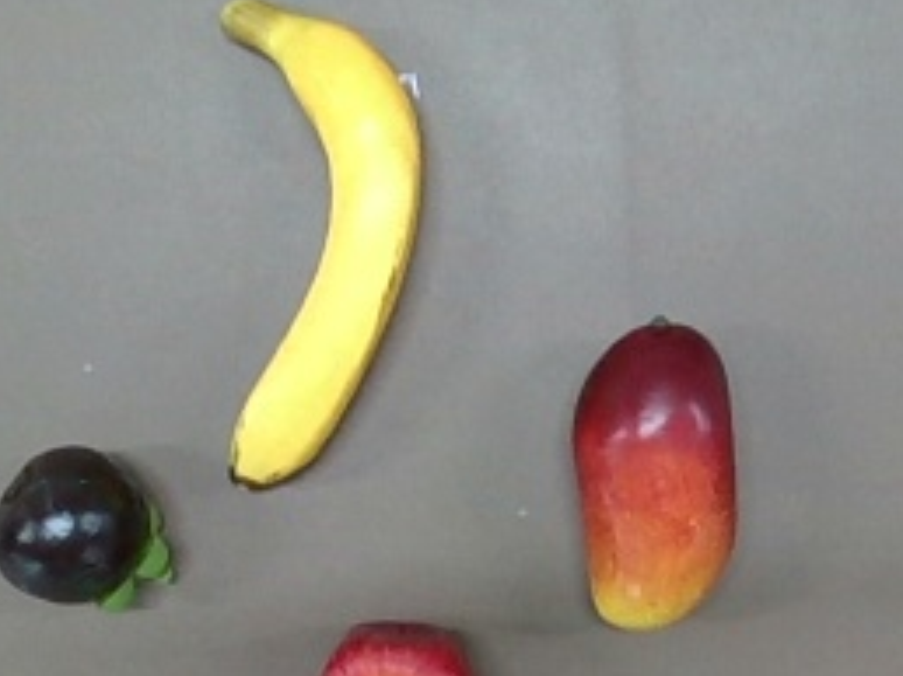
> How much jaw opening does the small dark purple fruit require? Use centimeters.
6.6
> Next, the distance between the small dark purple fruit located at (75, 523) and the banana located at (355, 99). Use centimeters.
19.3
